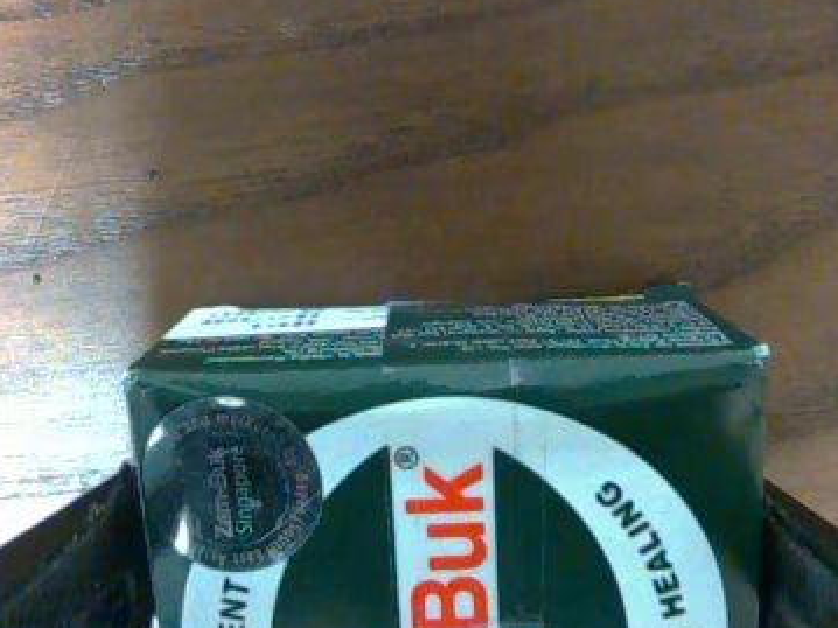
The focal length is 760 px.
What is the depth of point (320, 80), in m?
0.09
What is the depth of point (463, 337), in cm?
8.1
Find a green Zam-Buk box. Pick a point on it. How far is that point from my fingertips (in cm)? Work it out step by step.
Where the fingertips would meet: at (437, 532), depth ≈ 9.5 cm
Green Zam-Buk box: at (454, 479), depth ≈ 7.1 cm
Forward = object depth - fingertip depth = 7.1 - 9.5 = -2.4 cm
Right of the fingertips ≈ 0.2 cm
Down from the fingertips ≈ -1.4 cm
Straight-line distance = √(forward² + right² + down²) = √((-2.4)² + 0.2² + (-1.4)²) = 2.8 cm
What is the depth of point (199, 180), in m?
0.09
